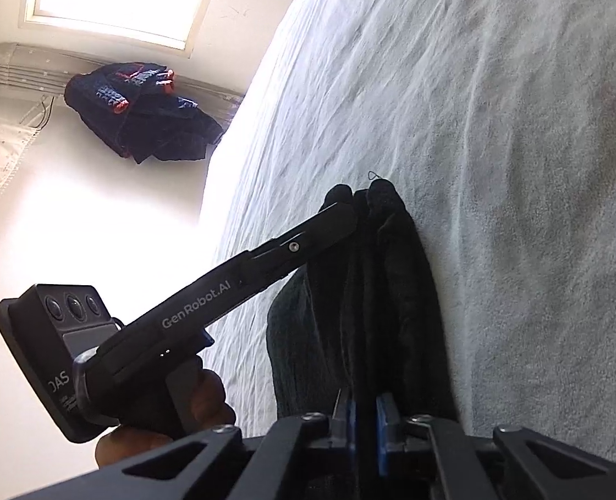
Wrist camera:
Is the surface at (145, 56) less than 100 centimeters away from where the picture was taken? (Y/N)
N
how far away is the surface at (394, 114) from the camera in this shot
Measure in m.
approx. 0.331 meters
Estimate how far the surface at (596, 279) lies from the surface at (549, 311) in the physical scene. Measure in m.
approx. 0.025 meters
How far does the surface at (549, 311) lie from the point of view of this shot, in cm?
approx. 14.2 centimeters
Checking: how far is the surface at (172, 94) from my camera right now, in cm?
approx. 245.4 centimeters
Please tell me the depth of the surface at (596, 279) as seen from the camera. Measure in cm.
approx. 12.3 centimeters
